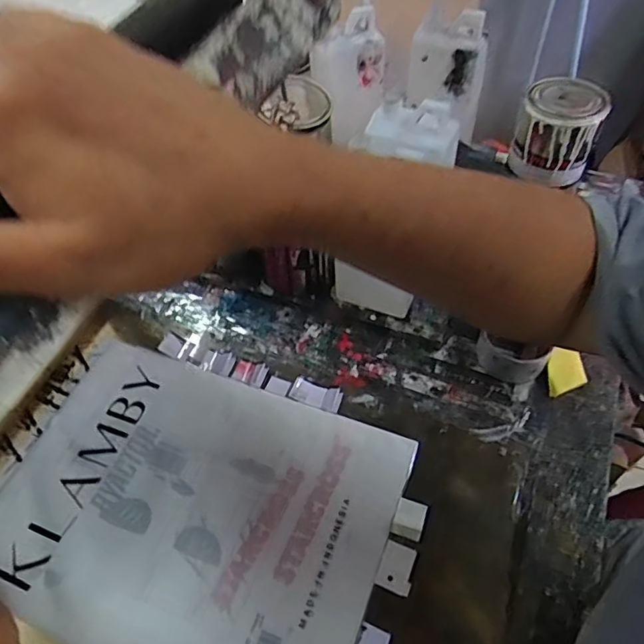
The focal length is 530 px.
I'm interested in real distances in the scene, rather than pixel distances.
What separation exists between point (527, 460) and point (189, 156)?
516 mm

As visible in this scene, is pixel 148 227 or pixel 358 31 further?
pixel 358 31

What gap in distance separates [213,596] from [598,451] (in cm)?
42.6

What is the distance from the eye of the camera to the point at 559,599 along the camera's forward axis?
489mm

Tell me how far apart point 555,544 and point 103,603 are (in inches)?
17.20

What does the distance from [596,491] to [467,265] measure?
40.8 centimetres

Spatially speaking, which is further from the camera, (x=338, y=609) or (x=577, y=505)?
(x=577, y=505)

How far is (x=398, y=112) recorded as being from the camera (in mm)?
568

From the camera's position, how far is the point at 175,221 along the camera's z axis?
0.566ft

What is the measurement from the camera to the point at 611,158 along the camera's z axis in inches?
82.62

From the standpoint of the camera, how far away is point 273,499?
1.807ft

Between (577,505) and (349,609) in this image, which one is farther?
(577,505)

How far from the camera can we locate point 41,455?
592 millimetres

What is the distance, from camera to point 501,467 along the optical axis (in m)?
0.57

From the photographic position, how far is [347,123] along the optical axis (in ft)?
2.77

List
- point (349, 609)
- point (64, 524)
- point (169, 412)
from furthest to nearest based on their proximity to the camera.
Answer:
1. point (169, 412)
2. point (64, 524)
3. point (349, 609)

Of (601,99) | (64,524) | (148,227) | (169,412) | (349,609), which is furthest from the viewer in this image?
(601,99)

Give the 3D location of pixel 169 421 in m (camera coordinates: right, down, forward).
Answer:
(-0.175, 0.114, 0.607)

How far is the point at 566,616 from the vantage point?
0.48 meters

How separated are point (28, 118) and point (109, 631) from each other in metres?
0.48

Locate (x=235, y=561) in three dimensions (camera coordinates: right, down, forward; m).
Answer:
(-0.084, 0.232, 0.514)

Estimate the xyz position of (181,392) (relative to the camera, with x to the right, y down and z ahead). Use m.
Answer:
(-0.168, 0.084, 0.630)

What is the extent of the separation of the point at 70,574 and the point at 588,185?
34.33 inches
